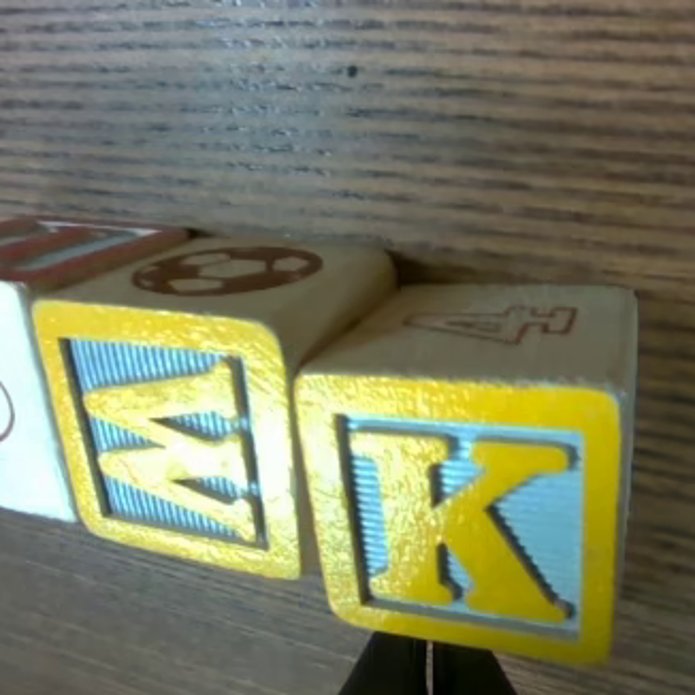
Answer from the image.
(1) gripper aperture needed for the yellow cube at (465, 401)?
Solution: Roughly 2.9 cm
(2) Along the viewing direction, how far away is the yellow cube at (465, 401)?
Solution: Roughly 5.9 cm
